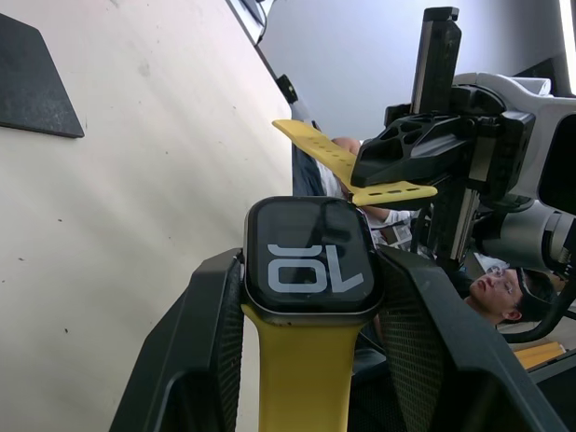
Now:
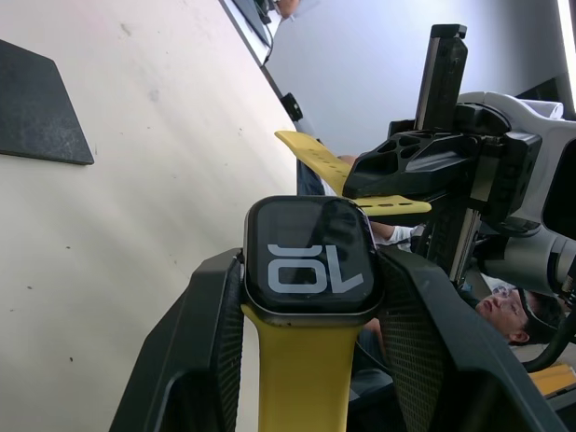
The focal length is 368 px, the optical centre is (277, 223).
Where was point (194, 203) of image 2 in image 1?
[188, 180]
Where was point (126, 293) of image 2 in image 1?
[120, 267]
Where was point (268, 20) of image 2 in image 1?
out of view
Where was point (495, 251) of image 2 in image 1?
[492, 231]
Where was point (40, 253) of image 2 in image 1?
[31, 225]
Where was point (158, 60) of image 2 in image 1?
[149, 34]
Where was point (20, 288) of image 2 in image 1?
[11, 260]
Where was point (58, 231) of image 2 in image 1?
[49, 204]
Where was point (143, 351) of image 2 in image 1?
on the gripper
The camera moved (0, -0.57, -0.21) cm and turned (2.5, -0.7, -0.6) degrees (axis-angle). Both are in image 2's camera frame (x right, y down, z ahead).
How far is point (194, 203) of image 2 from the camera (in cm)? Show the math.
Same point in image 1: (188, 180)
Lens distortion: small
Corrected for the turn = (188, 180) rotated by (-2.5, 0.7, 0.6) degrees = (193, 195)
Shift in y = 195 - 203 = -8 px, too small to triangulate
Depth by eye ~ 26.3 cm
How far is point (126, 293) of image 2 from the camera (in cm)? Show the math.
Same point in image 1: (120, 267)
Lens distortion: small
Corrected for the turn = (120, 267) rotated by (-2.5, 0.7, 0.6) degrees = (124, 281)
Shift in y = 281 - 293 = -12 px
Pixels from centre = 281 - 223 = 58 px
Depth = (focal length * move down - pixels from centre * move ahead) / shift = (368 * (-0.57) - 58 * (-0.21)) / (-12) = (-209.76 - (-12.18)) / (-12) = -197.58 / (-12) = 16.5 cm
